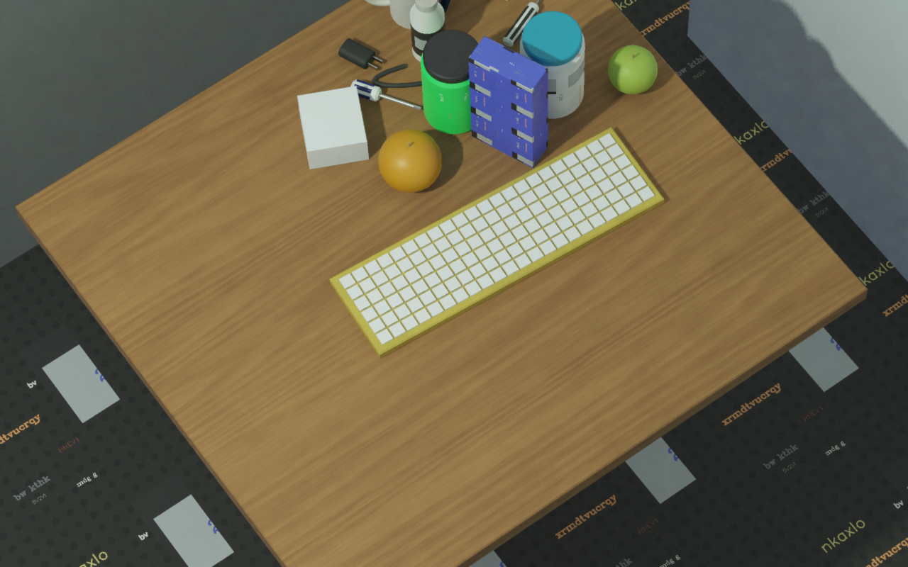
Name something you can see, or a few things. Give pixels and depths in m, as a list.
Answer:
- keyboard (496, 242): 4.203 m
- jar (447, 81): 4.179 m

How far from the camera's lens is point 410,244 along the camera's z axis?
420.4 centimetres

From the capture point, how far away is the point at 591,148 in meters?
4.26

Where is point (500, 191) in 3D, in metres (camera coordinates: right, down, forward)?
(0.061, -0.122, 4.242)

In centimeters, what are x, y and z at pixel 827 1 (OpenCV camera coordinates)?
(53.8, -40.7, 464.2)

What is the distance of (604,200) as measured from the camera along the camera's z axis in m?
4.23

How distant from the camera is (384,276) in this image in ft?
13.73

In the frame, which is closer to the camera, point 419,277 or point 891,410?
point 419,277

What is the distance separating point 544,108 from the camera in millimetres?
4183

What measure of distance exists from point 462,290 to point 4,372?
3.422 ft

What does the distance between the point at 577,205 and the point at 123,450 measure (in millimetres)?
986

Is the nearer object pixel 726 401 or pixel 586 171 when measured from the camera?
pixel 586 171

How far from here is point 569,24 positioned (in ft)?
13.79

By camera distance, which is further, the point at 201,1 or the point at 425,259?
the point at 201,1

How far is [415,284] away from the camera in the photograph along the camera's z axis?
4.18m

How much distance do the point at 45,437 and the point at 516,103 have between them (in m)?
1.12

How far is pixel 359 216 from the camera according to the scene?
4245mm

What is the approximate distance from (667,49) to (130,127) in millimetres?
881
